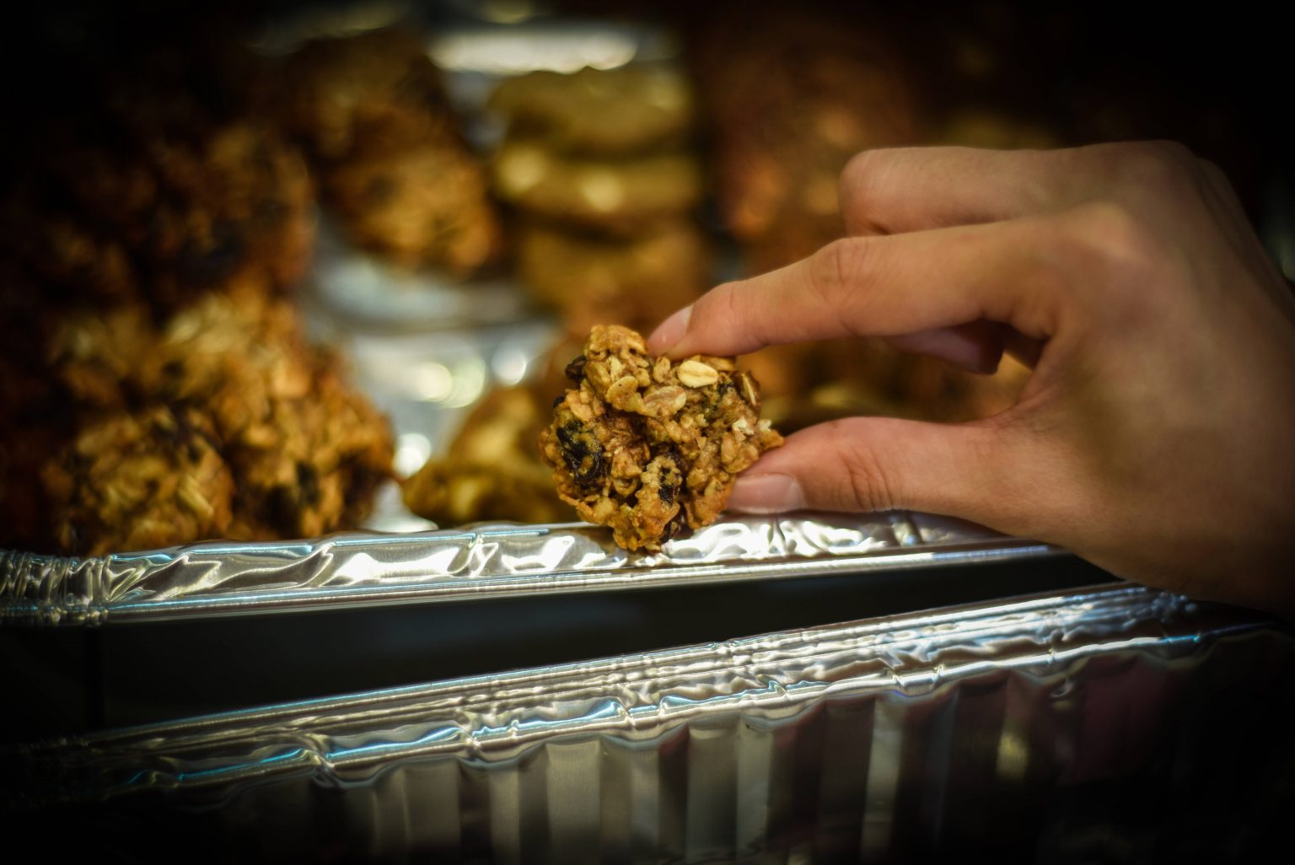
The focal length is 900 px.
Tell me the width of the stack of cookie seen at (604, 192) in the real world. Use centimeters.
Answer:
4.8 cm
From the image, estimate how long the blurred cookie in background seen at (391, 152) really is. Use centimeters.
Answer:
7.0 cm
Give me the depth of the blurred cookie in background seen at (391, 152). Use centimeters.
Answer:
22.8 cm
